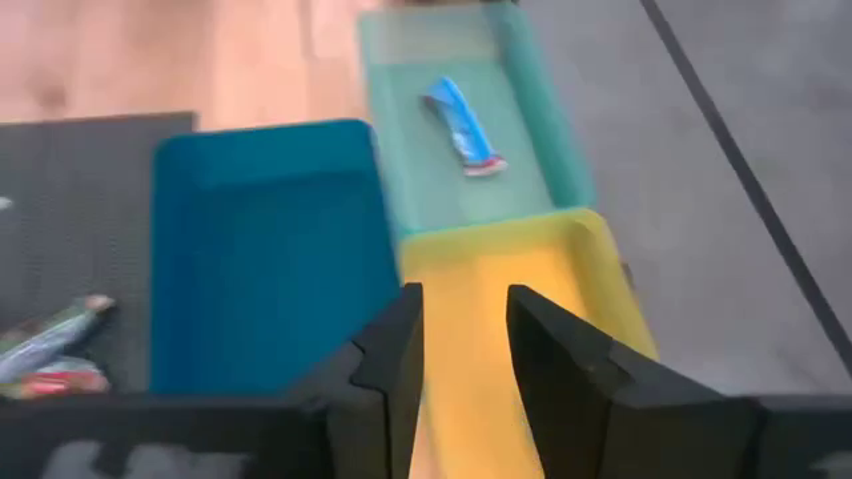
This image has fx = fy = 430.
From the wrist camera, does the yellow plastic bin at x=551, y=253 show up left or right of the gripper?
Right.
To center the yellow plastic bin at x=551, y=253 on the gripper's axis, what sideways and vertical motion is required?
Shift 11.5 cm right and 11.1 cm down.
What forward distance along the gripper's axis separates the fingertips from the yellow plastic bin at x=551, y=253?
About 30.3 cm along the axis.
